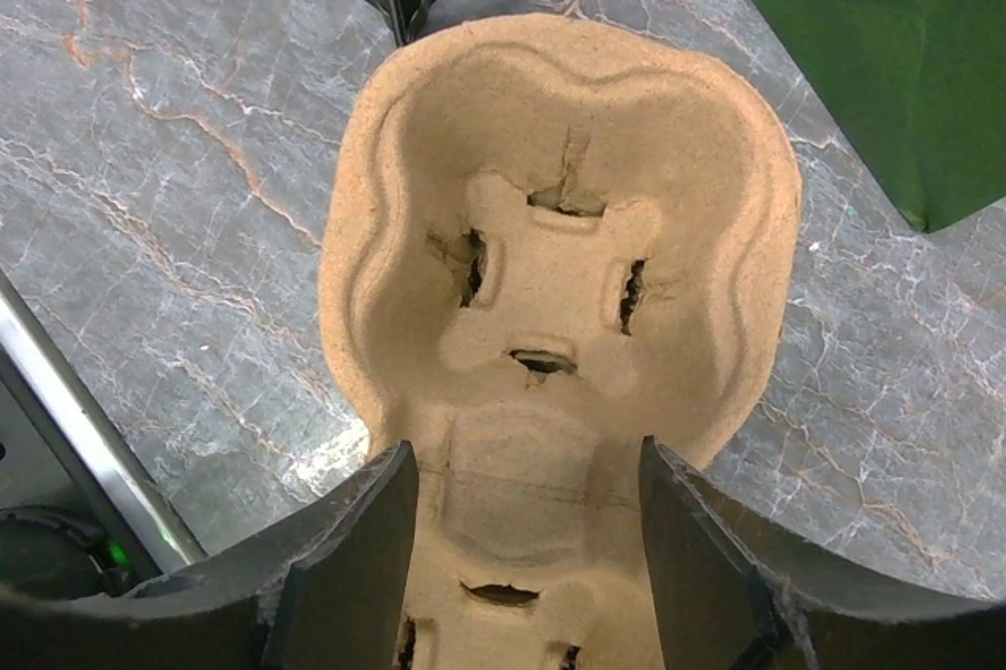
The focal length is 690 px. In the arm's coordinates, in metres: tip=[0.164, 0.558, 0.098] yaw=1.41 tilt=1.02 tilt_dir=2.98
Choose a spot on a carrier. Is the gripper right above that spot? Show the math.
Carrier: at (563, 206)
Spot straight below the gripper: (527, 458)
Error right in the picture ≈ 0.010 m
Error up in the picture ≈ 0.074 m
Picture right, in the arm's axes = (cos(yaw), sin(yaw)) = (cos(1.41), sin(1.41)) = (0.160, 0.987)
Picture up, in the arm's axes = (-sin(yaw), cos(yaw)) = (-0.987, 0.160)
Move = error right * picture right + error up * picture up = 0.010 * (0.160, 0.987) + 0.074 * (-0.987, 0.160) = (-0.071, 0.022) m
Target = tip + move = (0.164, 0.558) + (-0.071, 0.022) = (0.093, 0.580) m
Length of the move = sqrt((-0.071)^2 + 0.022^2) = 0.074 m
Lined up (within 0.02 m)? 0.074 >= 0.02, so no
